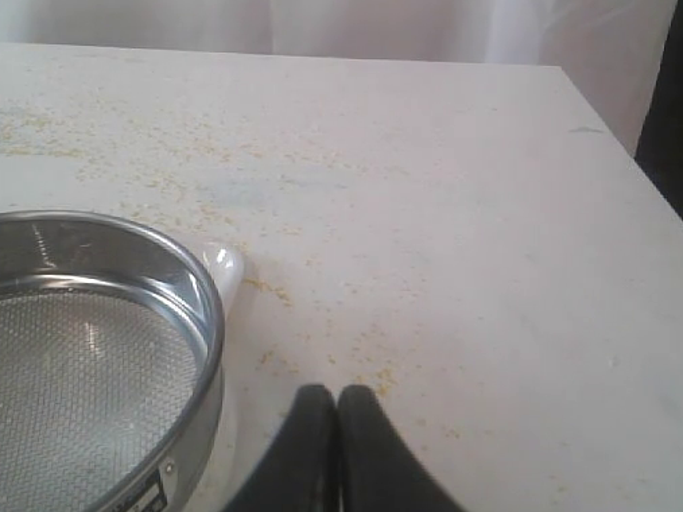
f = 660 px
Would the gripper have to move left or right to meet the sieve seen at [59, 334]? Reply in plain English.
Answer: left
fingertips to the sieve seen at [59, 334], forward component along the gripper's axis only? Reply in plain English.
Answer: About 21.0 cm, forward only.
